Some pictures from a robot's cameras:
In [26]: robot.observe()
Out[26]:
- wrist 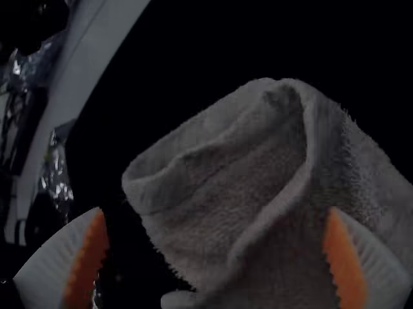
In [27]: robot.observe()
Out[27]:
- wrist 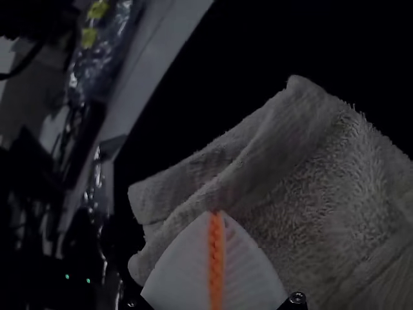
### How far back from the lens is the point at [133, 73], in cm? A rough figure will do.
67 centimeters

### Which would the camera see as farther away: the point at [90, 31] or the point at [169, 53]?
the point at [90, 31]

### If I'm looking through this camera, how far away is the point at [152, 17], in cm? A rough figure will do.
72 centimeters

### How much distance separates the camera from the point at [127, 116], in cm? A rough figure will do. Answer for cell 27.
59 centimeters

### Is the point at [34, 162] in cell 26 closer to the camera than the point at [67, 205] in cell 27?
yes

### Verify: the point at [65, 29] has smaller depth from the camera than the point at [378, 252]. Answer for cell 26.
no

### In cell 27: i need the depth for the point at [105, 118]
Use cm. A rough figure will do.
74 centimeters

